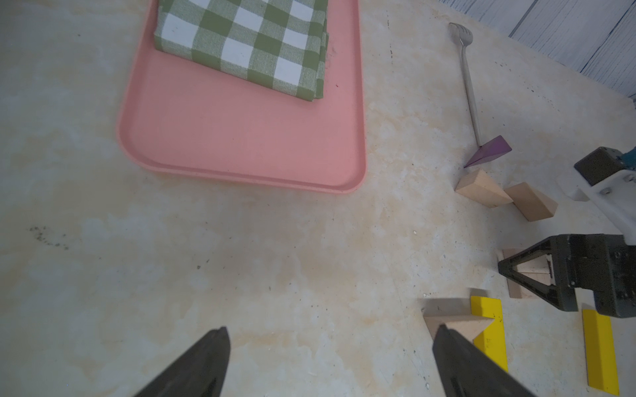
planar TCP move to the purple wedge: 22.3cm to the right and 1.1cm up
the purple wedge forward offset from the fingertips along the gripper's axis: 23.0cm
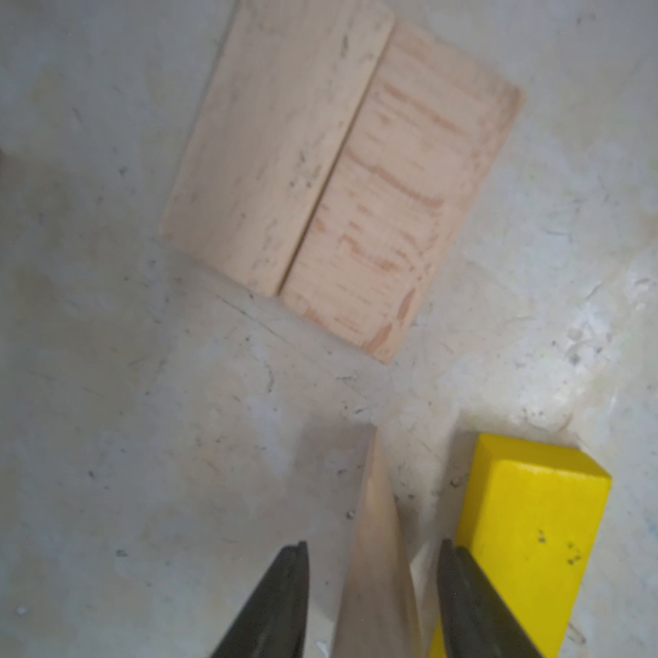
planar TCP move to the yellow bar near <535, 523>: 4.1cm to the right and 1.5cm up
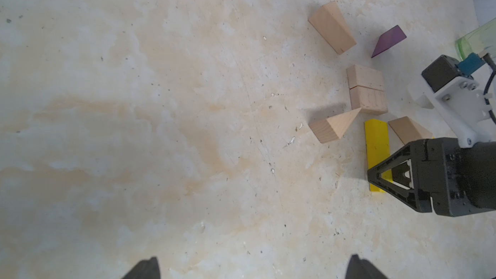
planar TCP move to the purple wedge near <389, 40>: 21.9cm to the right and 3.2cm up
